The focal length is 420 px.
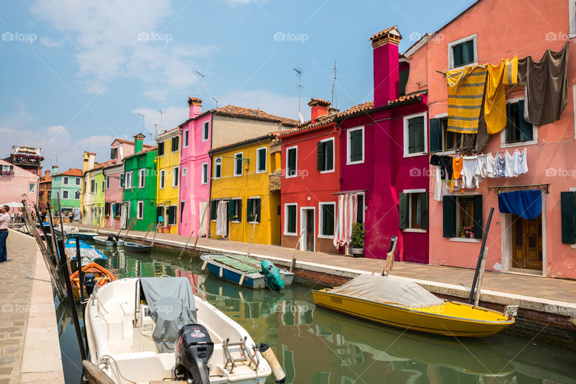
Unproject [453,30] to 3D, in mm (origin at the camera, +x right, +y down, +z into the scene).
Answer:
(5668, -5538, 14454)

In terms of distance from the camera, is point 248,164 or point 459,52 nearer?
point 459,52

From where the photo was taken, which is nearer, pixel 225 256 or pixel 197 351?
pixel 197 351

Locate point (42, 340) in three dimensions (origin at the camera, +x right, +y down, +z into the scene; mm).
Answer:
(-3243, 1968, 5470)

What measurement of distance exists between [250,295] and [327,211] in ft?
22.0

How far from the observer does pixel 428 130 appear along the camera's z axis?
48.7 feet

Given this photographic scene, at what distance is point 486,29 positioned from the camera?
13544 mm

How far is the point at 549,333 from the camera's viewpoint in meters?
8.09

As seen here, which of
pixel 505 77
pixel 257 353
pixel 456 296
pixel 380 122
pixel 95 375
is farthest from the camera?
pixel 380 122

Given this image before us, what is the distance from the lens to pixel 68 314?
10385mm

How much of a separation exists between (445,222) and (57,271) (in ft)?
38.9

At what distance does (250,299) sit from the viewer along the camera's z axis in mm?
13027

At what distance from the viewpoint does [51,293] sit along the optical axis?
8630 millimetres

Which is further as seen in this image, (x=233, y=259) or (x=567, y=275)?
(x=233, y=259)

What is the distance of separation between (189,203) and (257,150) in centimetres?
943

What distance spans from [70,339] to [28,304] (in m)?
1.48

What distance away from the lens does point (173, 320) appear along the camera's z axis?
6.56m

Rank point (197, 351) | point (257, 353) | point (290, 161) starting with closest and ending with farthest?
point (197, 351)
point (257, 353)
point (290, 161)

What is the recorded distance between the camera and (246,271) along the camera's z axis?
14663 mm

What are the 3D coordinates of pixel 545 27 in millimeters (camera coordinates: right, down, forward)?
(7357, -4720, 12128)

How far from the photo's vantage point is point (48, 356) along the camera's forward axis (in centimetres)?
494

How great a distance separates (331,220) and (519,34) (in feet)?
32.5

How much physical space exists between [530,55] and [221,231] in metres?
19.1
